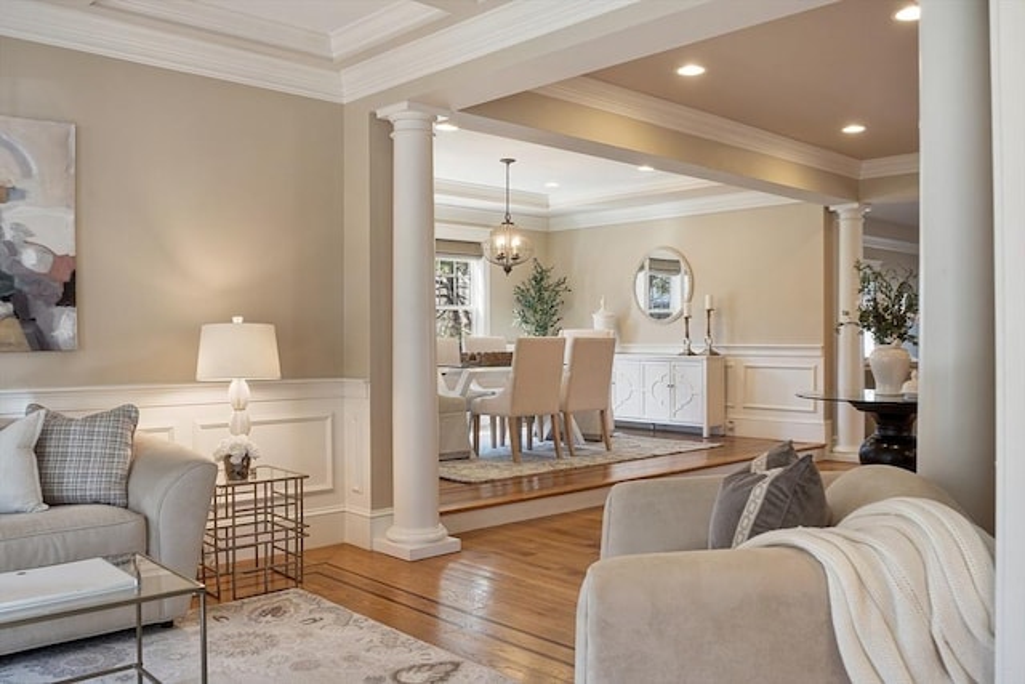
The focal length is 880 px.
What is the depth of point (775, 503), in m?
1.931
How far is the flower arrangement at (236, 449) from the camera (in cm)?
398.0
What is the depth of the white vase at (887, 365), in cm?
503.9
